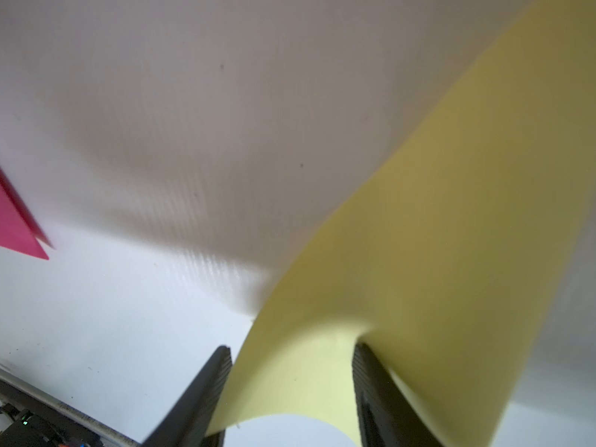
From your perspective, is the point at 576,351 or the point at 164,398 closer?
the point at 576,351

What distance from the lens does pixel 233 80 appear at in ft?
0.217

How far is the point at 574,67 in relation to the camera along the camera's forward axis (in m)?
0.049

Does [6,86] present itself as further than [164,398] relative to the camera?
No

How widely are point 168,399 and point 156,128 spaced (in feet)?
0.566

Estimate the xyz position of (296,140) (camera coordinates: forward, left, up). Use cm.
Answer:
(6.9, 0.0, 2.1)

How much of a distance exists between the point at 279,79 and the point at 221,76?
0.66 inches

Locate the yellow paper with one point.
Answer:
(429, 232)

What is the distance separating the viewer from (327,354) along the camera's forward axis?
9.2 centimetres

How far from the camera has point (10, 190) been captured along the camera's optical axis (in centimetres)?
11.7

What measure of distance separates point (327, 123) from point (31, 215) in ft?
0.507

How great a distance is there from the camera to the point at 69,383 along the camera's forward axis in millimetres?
237

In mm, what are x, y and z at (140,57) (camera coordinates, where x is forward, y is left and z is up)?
(70, 46, 45)

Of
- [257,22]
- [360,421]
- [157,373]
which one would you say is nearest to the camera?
[257,22]

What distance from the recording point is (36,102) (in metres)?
0.088

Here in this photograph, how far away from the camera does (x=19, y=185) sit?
113 millimetres

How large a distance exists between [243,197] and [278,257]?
0.076ft

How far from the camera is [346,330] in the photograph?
0.086m
